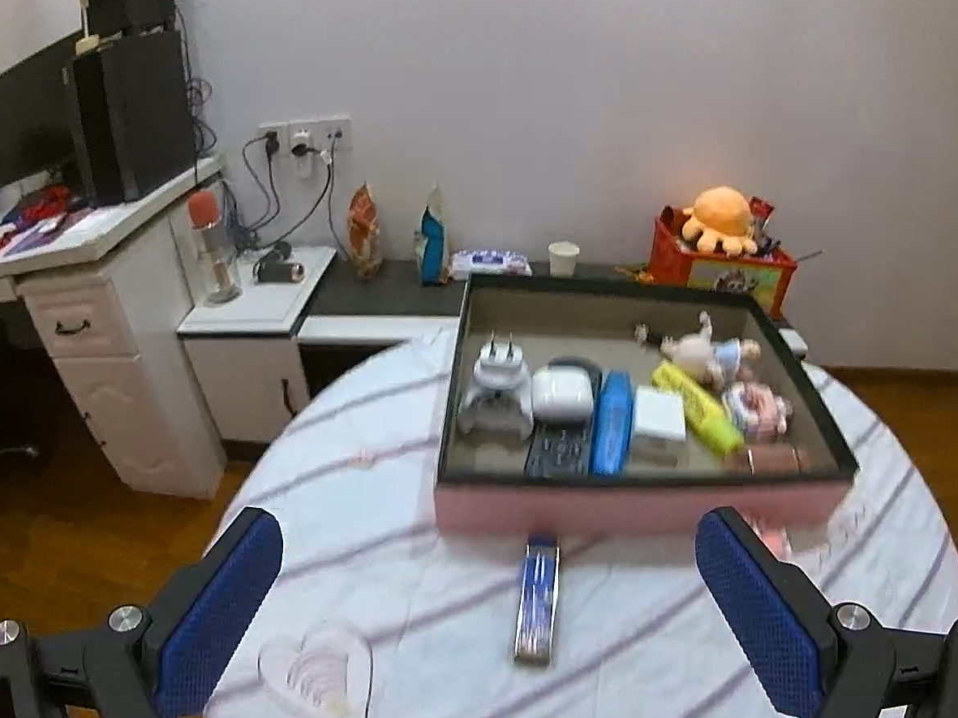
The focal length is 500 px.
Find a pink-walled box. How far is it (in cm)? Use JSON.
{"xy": [627, 511], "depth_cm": 27.9}
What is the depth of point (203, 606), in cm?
6.9
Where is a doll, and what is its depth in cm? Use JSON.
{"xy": [708, 349], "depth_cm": 38.5}
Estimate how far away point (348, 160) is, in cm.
113.3
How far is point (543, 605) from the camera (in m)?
0.247
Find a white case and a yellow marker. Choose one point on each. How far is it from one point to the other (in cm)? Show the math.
White case: pixel (564, 393), depth ≈ 34.3 cm
Yellow marker: pixel (700, 411), depth ≈ 35.8 cm
Offset in the image plane ≈ 11.2 cm
Depth offset = 35.8 - 34.3 = 1.5 cm
Straight-line distance = √(offset in the image plane² + depth offset²) = √(11.2² + 1.5²) = 11.3 cm
